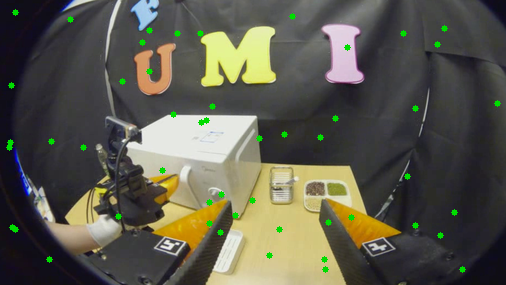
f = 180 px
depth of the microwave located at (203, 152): 40.6 cm
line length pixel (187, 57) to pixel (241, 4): 41.0 cm
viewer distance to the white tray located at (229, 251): 35.6 cm
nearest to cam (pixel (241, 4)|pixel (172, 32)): pixel (241, 4)
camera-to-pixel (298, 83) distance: 68.9 cm
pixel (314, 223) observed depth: 44.1 cm
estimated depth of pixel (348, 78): 61.5 cm
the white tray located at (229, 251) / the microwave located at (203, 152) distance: 28.8 cm
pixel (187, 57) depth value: 75.3 cm
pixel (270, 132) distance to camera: 81.1 cm
